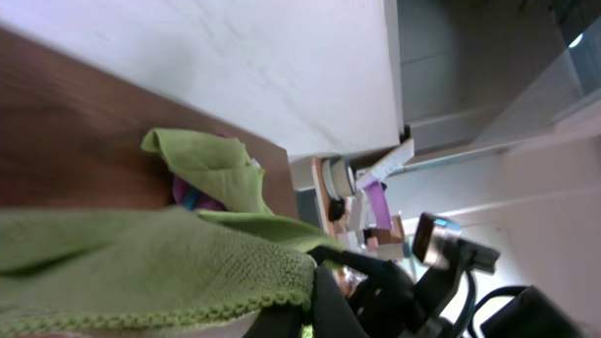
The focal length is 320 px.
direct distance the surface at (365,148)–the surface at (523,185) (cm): 227
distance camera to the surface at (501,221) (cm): 292
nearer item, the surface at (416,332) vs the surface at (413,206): surface at (416,332)
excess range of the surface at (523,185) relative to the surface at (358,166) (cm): 124
